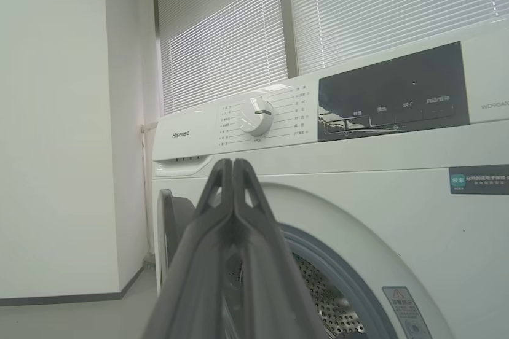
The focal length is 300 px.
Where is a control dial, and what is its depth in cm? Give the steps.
Position in the image: (256, 112)
Edges: (251, 134), (259, 98)
Size in pixels = sqrt((259 - 251)^2 + (134 - 98)^2) = 37 px
Physical size: about 5.5 cm
Depth = focal length * physical size / size in pixels = 300 * 5.5 / 37 = 44.6 cm
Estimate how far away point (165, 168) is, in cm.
64.8
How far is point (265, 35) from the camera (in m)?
1.884
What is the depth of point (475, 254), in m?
0.259
